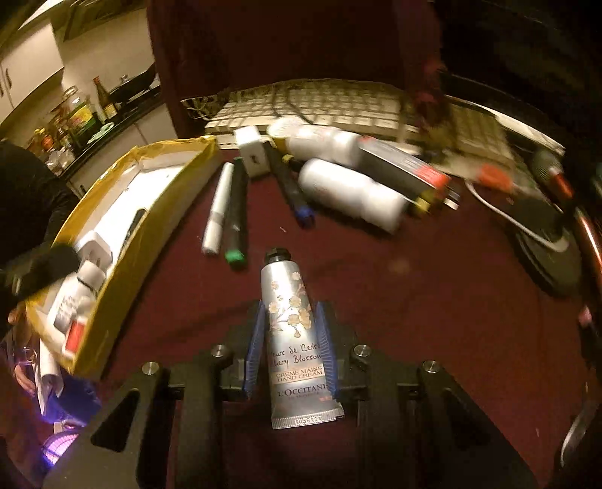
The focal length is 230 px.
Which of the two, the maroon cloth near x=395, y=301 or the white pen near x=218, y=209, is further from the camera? The white pen, it's more distant.
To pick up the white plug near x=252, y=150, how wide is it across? Close to 2.4 cm.
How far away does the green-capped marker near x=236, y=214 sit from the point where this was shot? It's about 18.7 cm away.
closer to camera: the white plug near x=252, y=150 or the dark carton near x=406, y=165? The dark carton, it seems.
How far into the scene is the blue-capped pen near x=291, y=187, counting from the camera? Roughly 19.1 cm from the viewpoint.
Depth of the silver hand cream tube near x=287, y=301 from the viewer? Roughly 11.7 cm from the viewpoint.
